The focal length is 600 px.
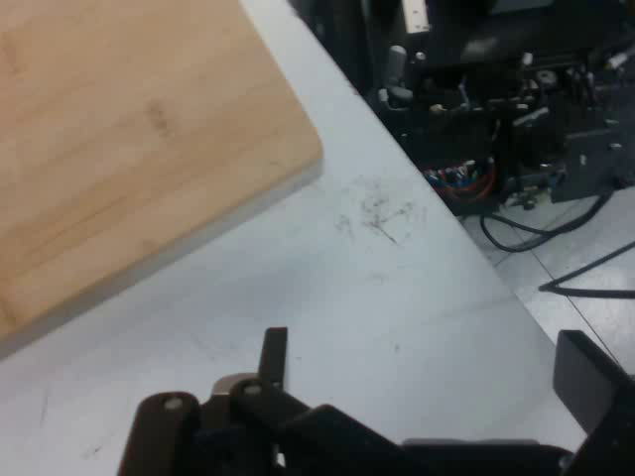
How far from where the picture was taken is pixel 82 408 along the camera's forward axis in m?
0.329

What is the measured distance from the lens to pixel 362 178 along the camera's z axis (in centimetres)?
34.2

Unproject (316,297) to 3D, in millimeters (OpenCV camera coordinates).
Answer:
(-1, 34, 336)

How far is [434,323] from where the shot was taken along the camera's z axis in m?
0.337

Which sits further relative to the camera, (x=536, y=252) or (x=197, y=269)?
(x=536, y=252)

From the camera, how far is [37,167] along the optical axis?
1.075ft

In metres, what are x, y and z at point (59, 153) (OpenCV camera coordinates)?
(-0.141, -0.046, 0.328)

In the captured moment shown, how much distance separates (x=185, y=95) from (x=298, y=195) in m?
0.083

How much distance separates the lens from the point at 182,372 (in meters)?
0.331

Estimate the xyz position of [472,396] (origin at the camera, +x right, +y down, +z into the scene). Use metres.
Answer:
(0.086, 0.088, 0.335)

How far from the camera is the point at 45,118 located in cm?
33.0

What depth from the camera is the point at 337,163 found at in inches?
13.46

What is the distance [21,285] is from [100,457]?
102 mm

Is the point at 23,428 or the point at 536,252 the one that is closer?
the point at 23,428

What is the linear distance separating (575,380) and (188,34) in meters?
0.273

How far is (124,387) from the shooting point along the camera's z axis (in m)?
0.330

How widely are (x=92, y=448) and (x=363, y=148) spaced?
0.731ft

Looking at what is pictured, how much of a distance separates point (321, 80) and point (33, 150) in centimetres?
16.3

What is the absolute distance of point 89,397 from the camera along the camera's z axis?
1.081ft

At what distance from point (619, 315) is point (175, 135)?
896 mm
